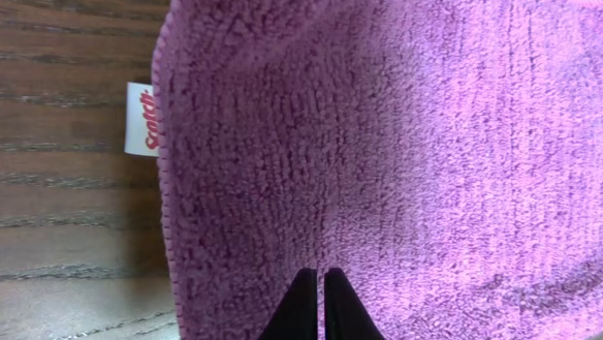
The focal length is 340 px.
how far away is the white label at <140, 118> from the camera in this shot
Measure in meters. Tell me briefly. The range from the camera to the white label at <140, 118> is 0.100 m.
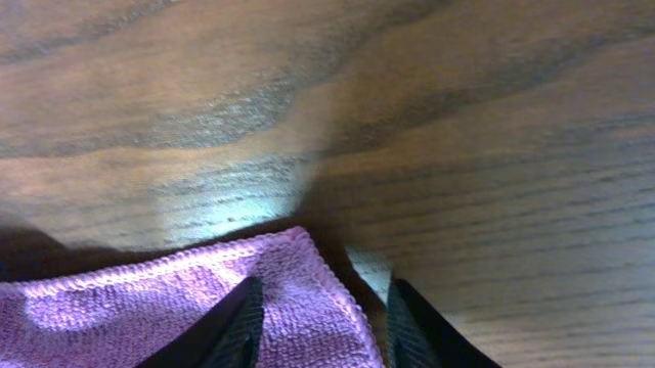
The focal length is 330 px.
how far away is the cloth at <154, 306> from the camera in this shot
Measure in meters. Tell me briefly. The range from the camera to the cloth at <154, 306> is 0.104 m.
